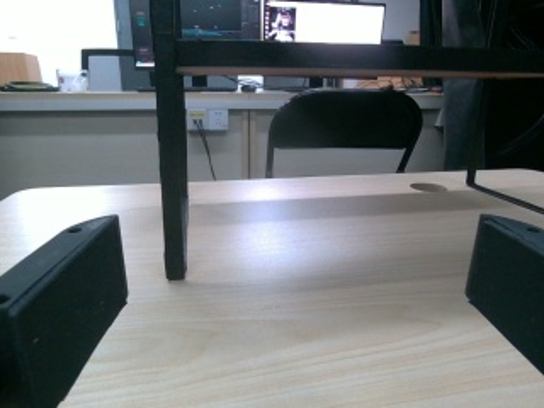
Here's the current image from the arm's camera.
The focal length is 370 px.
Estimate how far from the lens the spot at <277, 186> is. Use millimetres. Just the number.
524
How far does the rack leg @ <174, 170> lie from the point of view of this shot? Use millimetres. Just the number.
226
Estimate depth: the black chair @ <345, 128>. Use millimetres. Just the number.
1013
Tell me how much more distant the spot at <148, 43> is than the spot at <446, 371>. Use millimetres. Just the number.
1490
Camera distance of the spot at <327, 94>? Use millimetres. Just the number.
951
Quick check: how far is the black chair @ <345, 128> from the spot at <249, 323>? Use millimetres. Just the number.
873
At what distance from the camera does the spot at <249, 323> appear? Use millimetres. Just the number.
212
